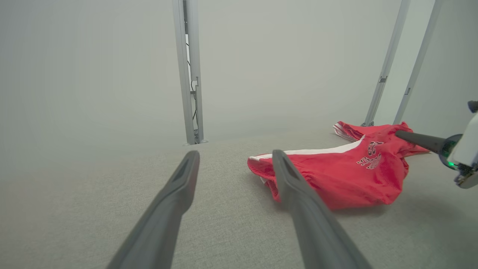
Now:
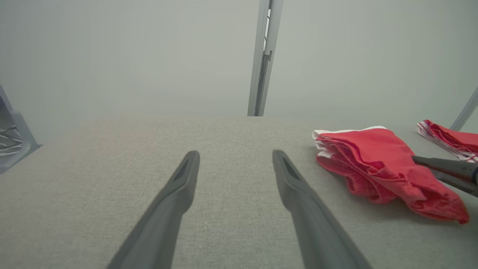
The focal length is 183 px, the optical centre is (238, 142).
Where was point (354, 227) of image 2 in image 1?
[281, 254]
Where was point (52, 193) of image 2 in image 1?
out of view
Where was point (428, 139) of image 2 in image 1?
[344, 138]
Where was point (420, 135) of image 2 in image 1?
[337, 135]
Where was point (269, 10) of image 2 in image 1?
[187, 36]
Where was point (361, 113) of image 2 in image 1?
[292, 120]
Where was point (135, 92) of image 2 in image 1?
[49, 138]
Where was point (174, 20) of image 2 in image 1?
[83, 56]
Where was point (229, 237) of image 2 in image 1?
out of view
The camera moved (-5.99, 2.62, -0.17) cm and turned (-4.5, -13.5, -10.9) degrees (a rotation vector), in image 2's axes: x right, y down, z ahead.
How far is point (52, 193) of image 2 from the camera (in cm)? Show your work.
In image 1: out of view, so can't triangulate
Estimated depth ≈ 21.6 cm
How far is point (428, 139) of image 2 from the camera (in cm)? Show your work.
In image 1: (344, 138)
Lens distortion: too large to triangulate
Estimated depth ≈ 42.5 cm
